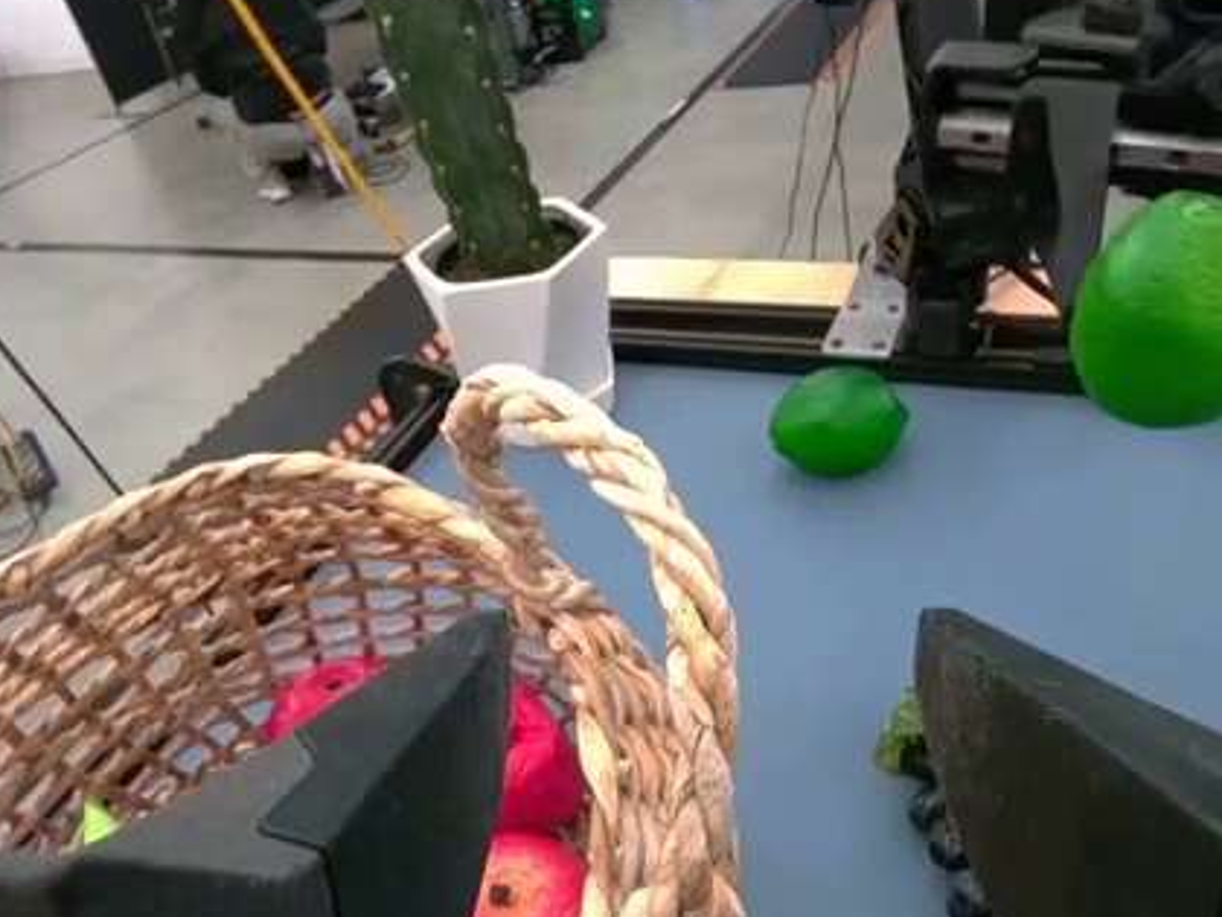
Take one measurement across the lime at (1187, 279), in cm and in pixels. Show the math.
Actual size ≈ 5.9 cm
Opposite edges: (1140, 422), (1215, 199)
Size in the image = √((1215 − 1140)² + (422 − 199)²) = 235 px
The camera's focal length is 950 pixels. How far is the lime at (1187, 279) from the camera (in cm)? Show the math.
Depth = focal length × actual size / size in the image = 950 × 5.9 / 235 = 23.9 cm
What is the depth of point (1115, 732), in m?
0.072
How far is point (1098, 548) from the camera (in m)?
0.529
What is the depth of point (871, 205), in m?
2.858
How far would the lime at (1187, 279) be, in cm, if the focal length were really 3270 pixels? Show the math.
Depth = focal length × actual size / size in the image = 3270 × 5.9 / 235 = 82.1 cm
